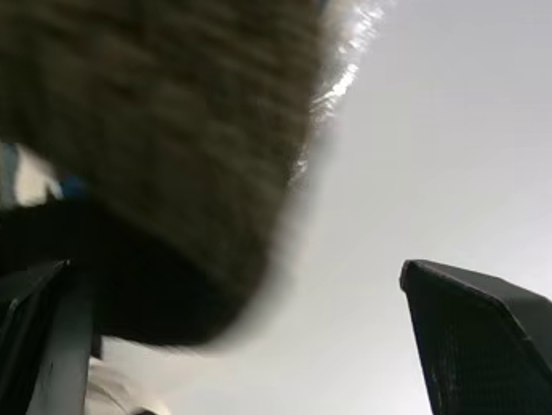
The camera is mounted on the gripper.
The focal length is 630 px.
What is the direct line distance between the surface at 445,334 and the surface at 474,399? 1.2cm
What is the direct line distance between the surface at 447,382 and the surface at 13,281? 5.9cm
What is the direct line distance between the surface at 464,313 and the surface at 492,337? 0.8cm
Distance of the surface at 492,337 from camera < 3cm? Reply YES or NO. NO
